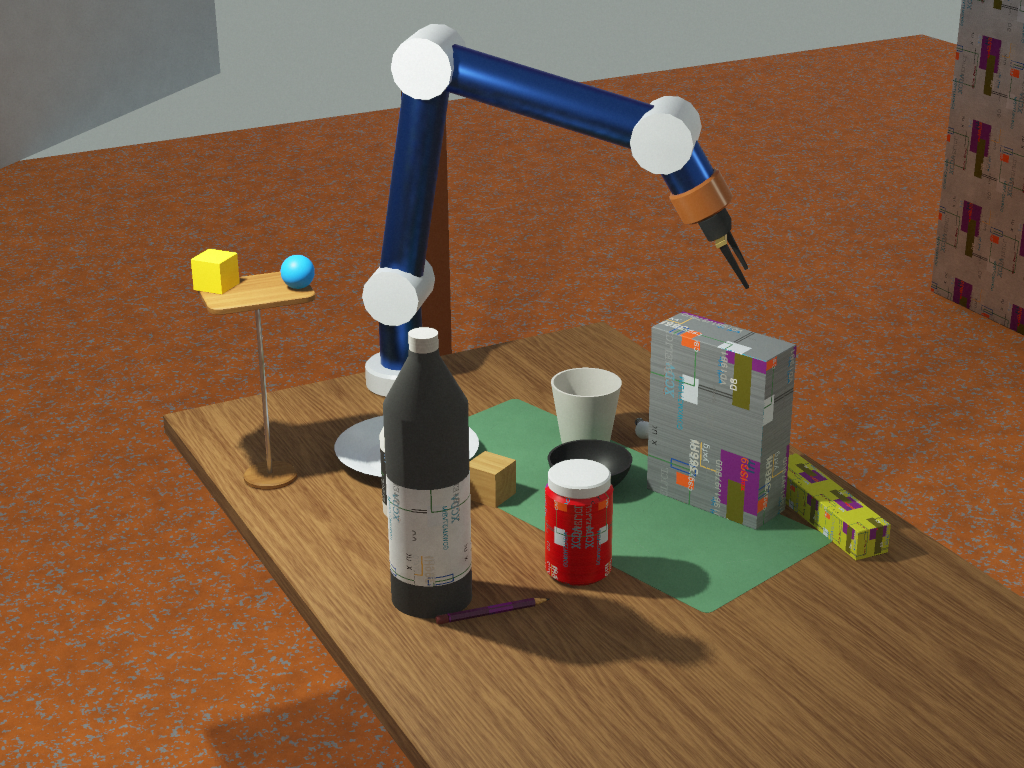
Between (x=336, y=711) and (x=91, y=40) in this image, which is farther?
(x=91, y=40)

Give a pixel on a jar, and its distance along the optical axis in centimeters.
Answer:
(578, 522), 174.8 centimeters

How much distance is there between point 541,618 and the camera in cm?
173.0

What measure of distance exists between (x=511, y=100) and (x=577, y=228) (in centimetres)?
329.1

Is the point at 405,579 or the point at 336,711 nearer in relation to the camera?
the point at 405,579

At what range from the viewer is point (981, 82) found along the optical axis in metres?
4.423

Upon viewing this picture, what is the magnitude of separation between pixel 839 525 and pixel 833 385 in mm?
2389

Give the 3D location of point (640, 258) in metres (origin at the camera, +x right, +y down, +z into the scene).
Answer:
(0.399, -0.390, 5.058)

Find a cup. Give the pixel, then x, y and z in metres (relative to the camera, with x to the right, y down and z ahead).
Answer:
[585, 403], at (0.092, 0.024, 2.041)

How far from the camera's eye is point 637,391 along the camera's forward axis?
2.249 metres

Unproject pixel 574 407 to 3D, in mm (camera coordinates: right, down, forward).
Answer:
(79, 30, 2048)

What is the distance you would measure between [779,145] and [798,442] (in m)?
2.521

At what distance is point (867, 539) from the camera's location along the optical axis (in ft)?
5.994

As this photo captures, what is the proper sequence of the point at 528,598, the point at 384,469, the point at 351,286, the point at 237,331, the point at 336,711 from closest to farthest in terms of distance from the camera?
the point at 528,598 < the point at 384,469 < the point at 336,711 < the point at 237,331 < the point at 351,286

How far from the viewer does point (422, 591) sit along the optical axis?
67.64 inches

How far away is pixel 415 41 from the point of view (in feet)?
6.635

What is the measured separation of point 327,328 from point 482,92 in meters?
2.573

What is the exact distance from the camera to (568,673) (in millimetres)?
1638

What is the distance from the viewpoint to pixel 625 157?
6.041 m
